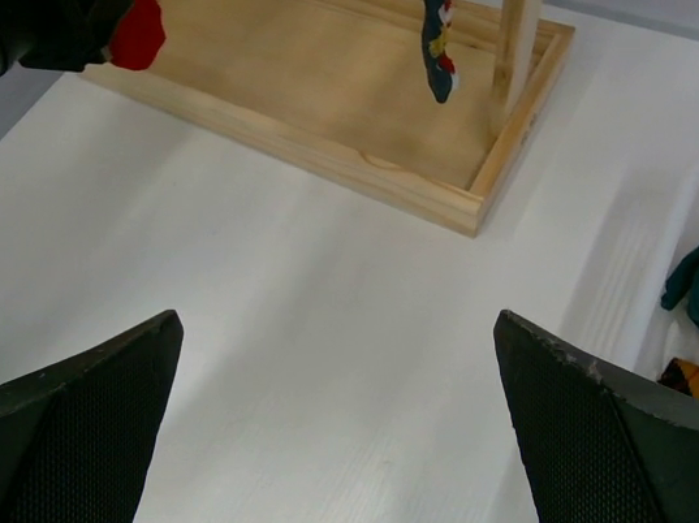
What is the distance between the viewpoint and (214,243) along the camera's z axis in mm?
526

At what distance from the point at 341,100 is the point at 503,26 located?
234 millimetres

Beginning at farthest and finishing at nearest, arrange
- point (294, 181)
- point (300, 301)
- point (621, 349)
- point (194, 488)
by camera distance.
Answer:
point (294, 181)
point (300, 301)
point (194, 488)
point (621, 349)

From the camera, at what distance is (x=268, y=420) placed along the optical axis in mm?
442

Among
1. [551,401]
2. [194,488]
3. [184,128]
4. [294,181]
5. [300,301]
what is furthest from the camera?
[184,128]

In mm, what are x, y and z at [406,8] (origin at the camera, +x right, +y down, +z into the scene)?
(66, -291, 577)

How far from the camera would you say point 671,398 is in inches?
3.42

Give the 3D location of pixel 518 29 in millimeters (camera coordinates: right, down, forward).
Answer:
(125, -172, 371)

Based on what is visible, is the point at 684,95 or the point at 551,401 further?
the point at 684,95

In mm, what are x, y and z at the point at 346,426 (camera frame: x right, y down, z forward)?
(-2, 138, 429)

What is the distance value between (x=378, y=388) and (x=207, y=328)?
173 mm

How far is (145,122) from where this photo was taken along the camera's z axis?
615mm

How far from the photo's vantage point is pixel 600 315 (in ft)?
1.42

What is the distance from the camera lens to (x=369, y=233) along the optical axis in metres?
0.50

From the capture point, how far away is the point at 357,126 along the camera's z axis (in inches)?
21.82

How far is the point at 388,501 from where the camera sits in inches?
15.77

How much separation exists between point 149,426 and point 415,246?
384 mm

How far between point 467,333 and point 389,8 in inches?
15.41

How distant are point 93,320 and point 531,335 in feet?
1.62

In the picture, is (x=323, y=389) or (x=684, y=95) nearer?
(x=323, y=389)

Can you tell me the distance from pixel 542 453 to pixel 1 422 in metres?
0.10

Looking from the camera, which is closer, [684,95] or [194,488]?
[194,488]

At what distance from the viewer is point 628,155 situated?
0.49m
